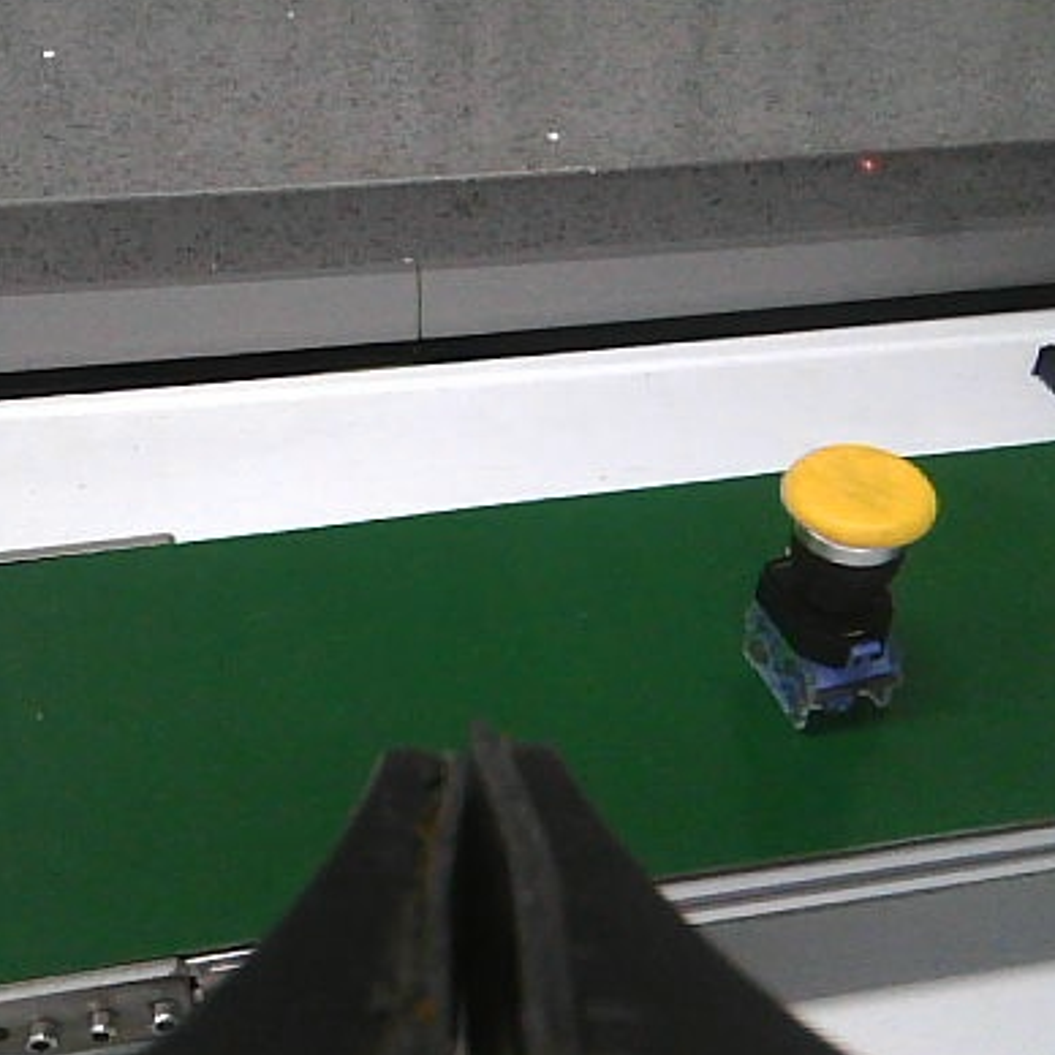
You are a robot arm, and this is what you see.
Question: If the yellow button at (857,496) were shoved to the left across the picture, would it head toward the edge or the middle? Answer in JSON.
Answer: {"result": "the middle"}

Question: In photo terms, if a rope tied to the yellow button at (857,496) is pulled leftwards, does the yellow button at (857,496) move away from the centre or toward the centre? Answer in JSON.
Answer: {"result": "toward the centre"}

